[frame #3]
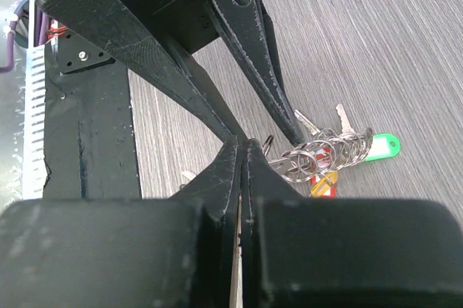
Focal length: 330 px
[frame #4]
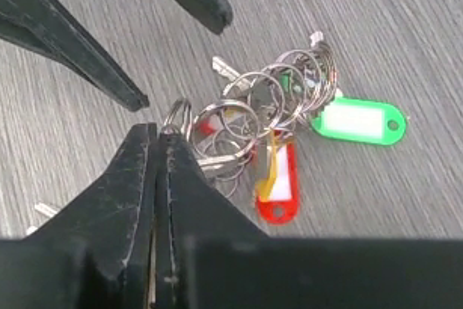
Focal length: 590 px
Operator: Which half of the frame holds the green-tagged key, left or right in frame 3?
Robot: Right.
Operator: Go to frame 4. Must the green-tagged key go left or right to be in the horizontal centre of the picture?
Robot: Left.
